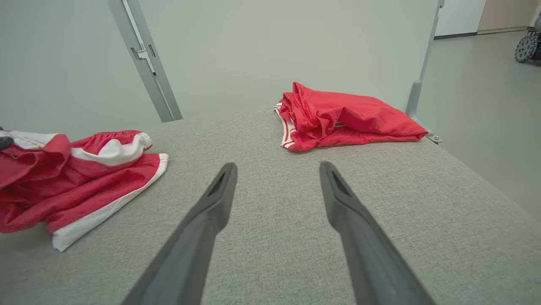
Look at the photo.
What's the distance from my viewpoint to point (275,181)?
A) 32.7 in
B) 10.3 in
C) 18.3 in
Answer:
B
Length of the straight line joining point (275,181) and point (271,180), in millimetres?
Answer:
6 mm
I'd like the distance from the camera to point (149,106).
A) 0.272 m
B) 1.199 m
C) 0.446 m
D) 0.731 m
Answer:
D
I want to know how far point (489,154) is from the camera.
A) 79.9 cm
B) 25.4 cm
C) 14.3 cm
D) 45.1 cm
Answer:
A
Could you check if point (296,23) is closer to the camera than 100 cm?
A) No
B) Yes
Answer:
B
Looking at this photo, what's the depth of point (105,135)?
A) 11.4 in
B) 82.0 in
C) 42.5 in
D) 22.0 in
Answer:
A
